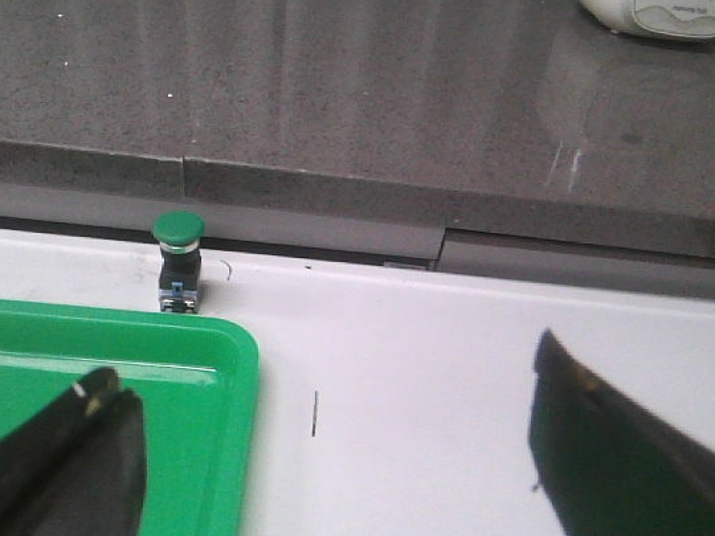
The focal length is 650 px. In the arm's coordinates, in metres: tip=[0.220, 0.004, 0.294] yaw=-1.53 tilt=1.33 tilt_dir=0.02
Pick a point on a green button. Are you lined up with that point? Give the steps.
Green button: at (178, 226)
Where the gripper would land if it went straight down: below the picture
Offset right in the picture ≈ -0.098 m
Offset up in the picture ≈ 0.321 m
Picture right, in the arm's axes = (cos(yaw), sin(yaw)) = (cos(-1.53), sin(-1.53)) = (0.041, -0.999)
Picture up, in the arm's axes = (-sin(yaw), cos(yaw)) = (0.999, 0.041)
Move = offset right · picture right + offset up · picture up = -0.098 · (0.041, -0.999) + 0.321 · (0.999, 0.041) = (0.317, 0.111) m
New position = tip + move = (0.220, 0.004) + (0.317, 0.111) = (0.537, 0.115) m
Length of the move = √(0.317² + 0.111²) = 0.336 m
Lined up (within 0.02 m)? 0.336 ≥ 0.02, so no
